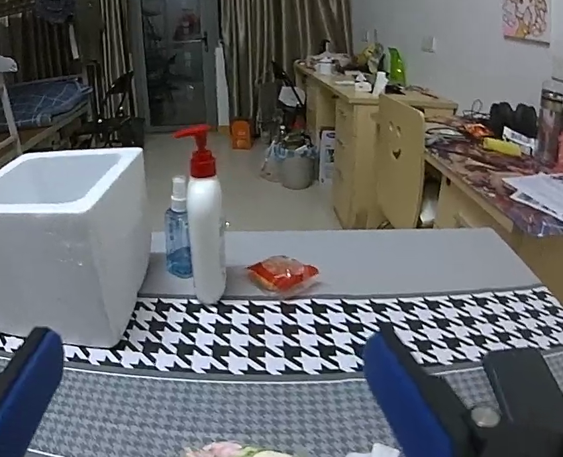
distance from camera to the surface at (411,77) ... 92.4 inches
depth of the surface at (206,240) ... 16.6 inches
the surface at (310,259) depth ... 21.8 inches
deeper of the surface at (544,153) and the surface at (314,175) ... The surface at (314,175)
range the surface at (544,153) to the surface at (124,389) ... 48.6 inches
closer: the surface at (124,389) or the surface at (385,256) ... The surface at (124,389)
